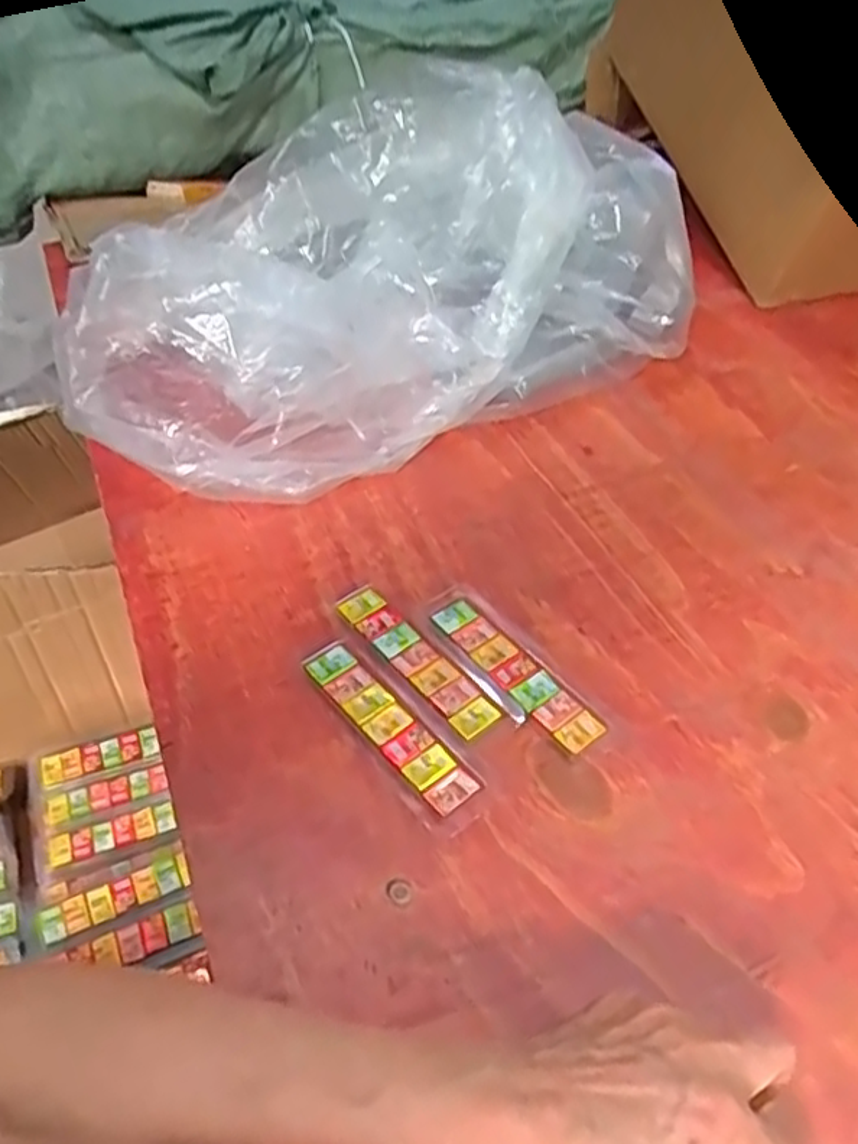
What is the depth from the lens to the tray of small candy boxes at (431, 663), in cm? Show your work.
Edge pixels: (350, 592), (488, 728)
True size across the line of sight ≈ 11.0 cm
Size in pixels = √((488 - 350)² + (728 - 592)²) = 194 px
Focal length ≈ 830 px
Depth = focal length × true size / size in pixels = 830 × 11.0 / 194 = 47.1 cm
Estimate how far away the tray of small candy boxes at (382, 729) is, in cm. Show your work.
Edge pixels: (319, 650), (464, 804)
True size across the line of sight ≈ 11.4 cm
Size in pixels = √((464 - 319)² + (804 - 650)²) = 212 px
Depth = focal length × true size / size in pixels = 830 × 11.4 / 212 = 44.6 cm
